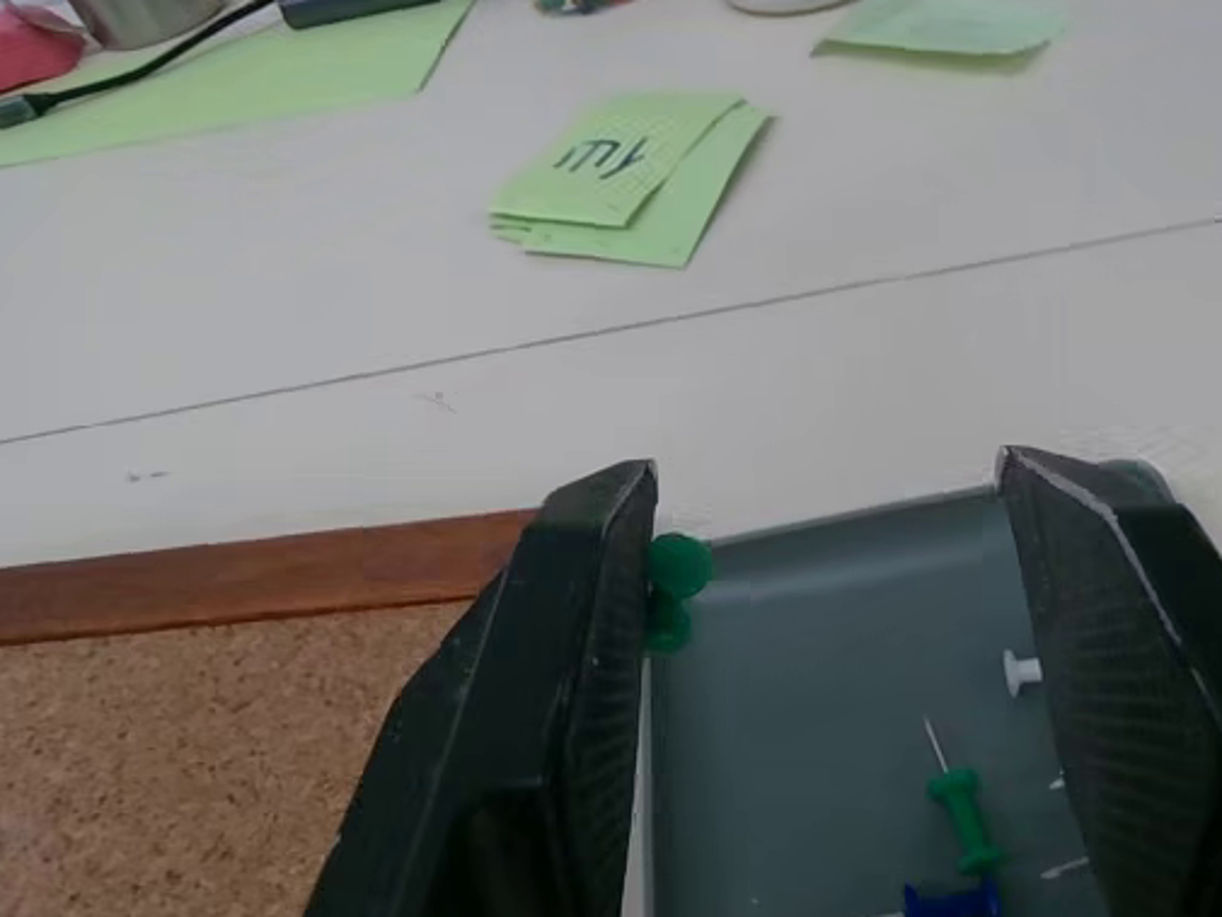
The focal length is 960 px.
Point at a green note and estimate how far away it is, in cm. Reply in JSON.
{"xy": [961, 25], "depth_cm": 33.5}
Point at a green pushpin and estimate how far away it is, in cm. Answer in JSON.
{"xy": [952, 787], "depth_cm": 14.3}
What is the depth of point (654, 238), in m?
0.275
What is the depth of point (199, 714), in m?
0.171
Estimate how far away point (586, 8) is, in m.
0.415
